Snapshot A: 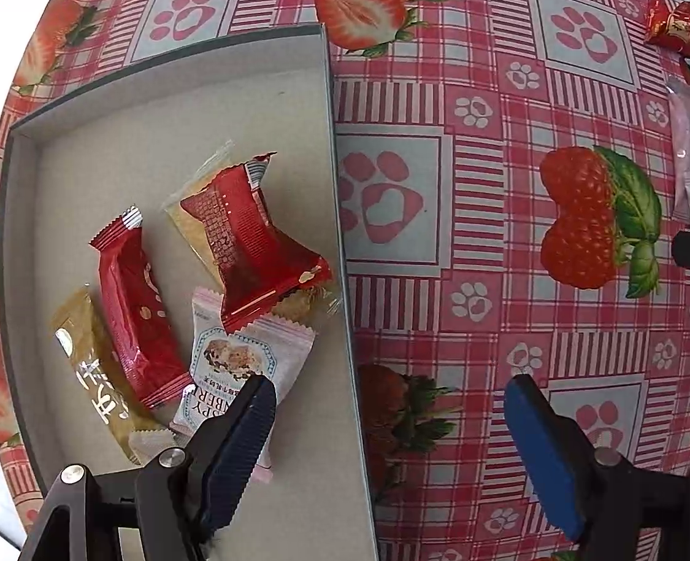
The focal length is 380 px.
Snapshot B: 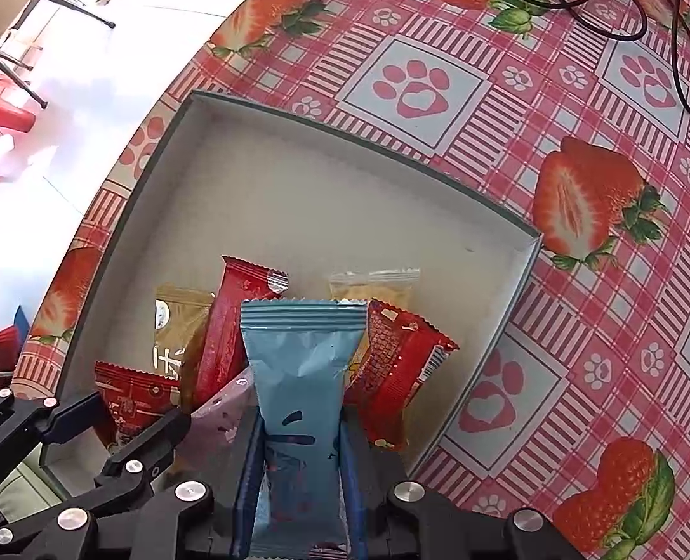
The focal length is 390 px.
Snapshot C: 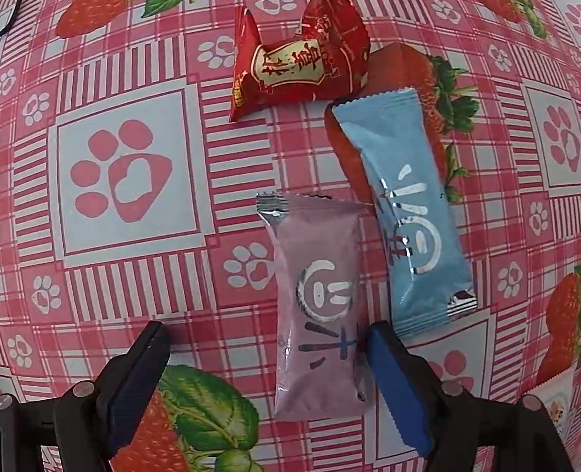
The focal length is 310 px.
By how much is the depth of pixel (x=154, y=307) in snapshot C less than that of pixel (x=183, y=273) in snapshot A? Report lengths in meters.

0.063

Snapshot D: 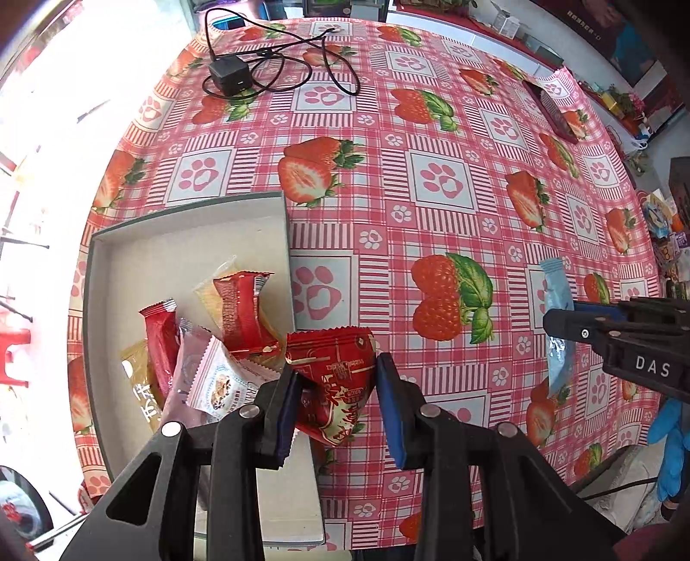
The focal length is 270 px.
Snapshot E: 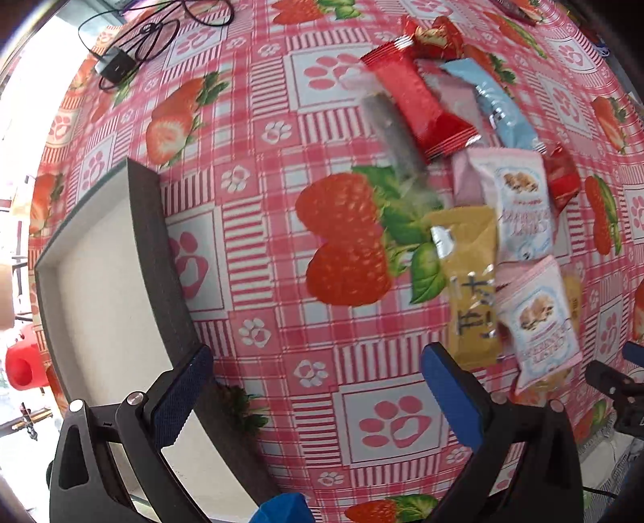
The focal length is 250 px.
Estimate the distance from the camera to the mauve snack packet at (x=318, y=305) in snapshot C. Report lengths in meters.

0.113

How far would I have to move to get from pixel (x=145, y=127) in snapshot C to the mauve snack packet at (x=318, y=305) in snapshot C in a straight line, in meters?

0.106

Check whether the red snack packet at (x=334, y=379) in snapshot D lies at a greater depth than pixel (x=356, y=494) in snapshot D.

no

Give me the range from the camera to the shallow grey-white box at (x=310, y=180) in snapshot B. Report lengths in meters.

0.207

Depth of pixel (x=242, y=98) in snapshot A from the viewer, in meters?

0.185

